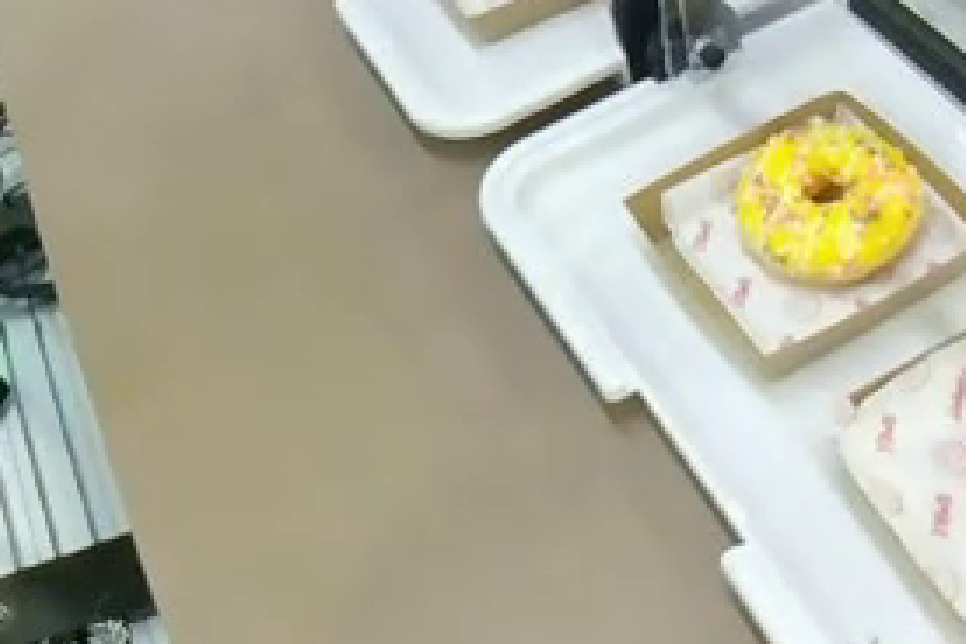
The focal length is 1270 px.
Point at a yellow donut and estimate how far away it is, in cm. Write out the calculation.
Position in the image: (827, 190)
Opposite edges: (736, 203), (922, 203)
Size in pixels = 922 − 736 = 186 px
Real size ≈ 9.5 cm
Depth = focal length × real size ÷ size in pixels = 1270 × 9.5 ÷ 186 = 64.9 cm
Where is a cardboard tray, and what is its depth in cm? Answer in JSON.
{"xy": [820, 106], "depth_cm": 65.6}
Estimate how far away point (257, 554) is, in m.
0.614
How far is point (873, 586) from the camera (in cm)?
51.2
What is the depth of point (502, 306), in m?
0.668
